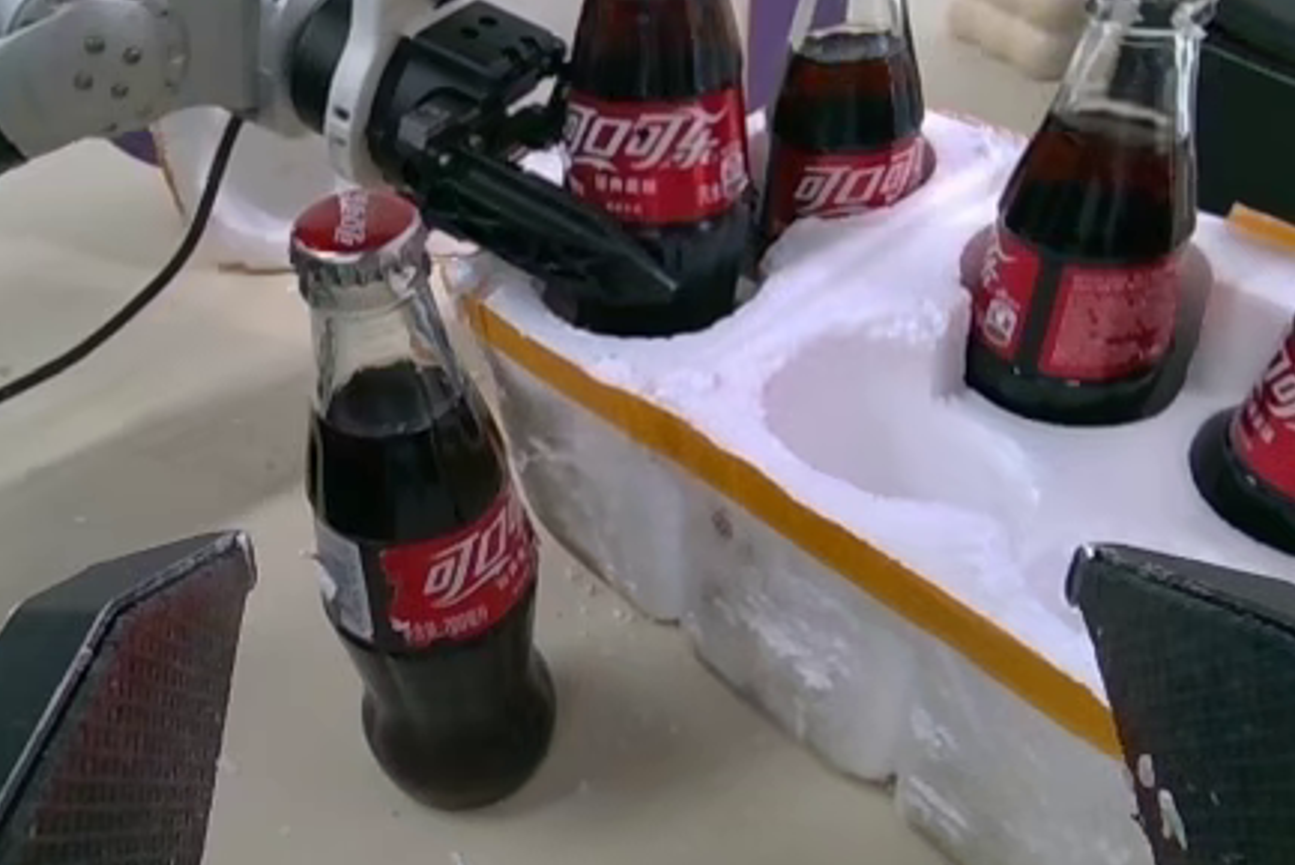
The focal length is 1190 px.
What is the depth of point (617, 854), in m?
0.33
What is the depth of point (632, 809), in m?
0.34
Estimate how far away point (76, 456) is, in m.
0.49
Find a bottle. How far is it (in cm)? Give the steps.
Location: (429, 546)
Opposite edges: (314, 512), (513, 486)
Size in pixels = √((513 − 314)² + (512 − 486)²) = 201 px
Real size ≈ 4.8 cm
Distance from the camera = focal length × real size / size in pixels = 1190 × 4.8 / 201 = 28.4 cm
